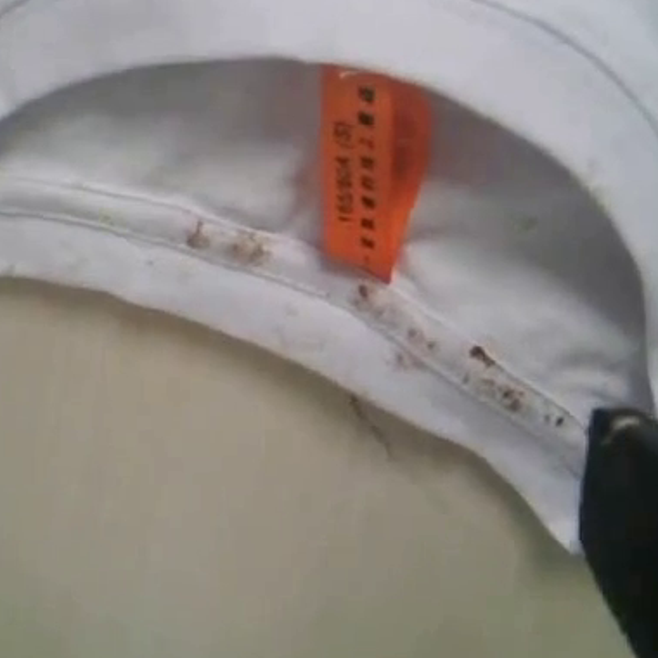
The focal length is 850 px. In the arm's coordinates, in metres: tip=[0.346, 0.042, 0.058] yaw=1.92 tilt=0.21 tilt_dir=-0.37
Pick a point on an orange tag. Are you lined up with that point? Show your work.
Orange tag: at (374, 170)
Where the gripper would land: (290, 224)
Gap right in the image: about 0.017 m
Gap up in the image: about 0.019 m
Image right, in the arm's axes = (cos(yaw), sin(yaw)) = (cos(1.92), sin(1.92)) = (-0.342, 0.940)
Image up, in the arm's axes = (-sin(yaw), cos(yaw)) = (-0.940, -0.342)
Move = gap right * image right + gap up * image up = 0.017 * (-0.342, 0.940) + 0.019 * (-0.940, -0.342) = (-0.024, 0.009) m
Target = tip + move = (0.346, 0.042) + (-0.024, 0.009) = (0.322, 0.051) m
Length of the move = sqrt((-0.024)^2 + 0.009^2) = 0.026 m
Lined up (within 0.02 m)? 0.026 >= 0.02, so no
